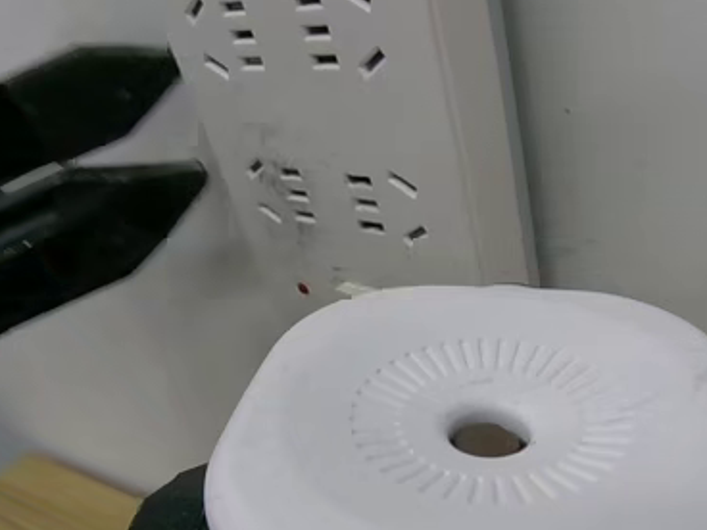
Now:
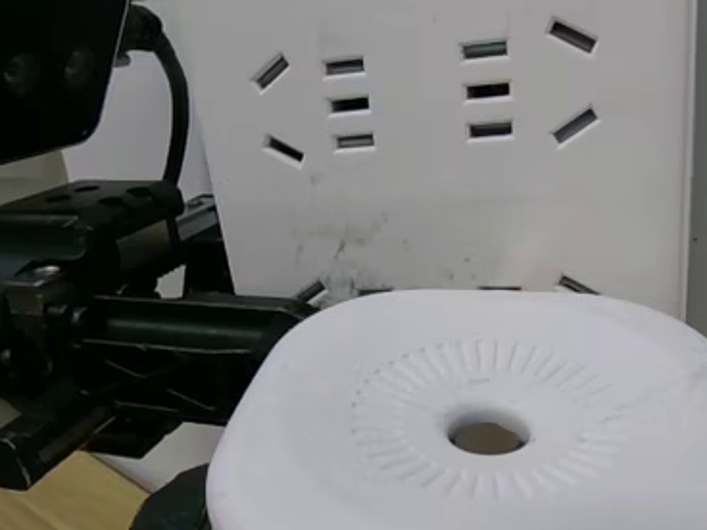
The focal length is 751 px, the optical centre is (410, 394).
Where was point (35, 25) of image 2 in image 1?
moved
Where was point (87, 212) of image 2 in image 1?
moved
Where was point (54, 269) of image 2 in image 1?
moved
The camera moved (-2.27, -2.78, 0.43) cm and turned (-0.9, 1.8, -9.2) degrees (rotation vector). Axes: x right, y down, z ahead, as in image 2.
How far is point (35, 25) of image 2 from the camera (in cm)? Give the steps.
In image 1: it moved, so can't triangulate
Depth by eye ≈ 13.9 cm
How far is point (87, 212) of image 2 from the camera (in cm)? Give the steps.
In image 1: it moved, so can't triangulate
Depth by eye ≈ 15.7 cm
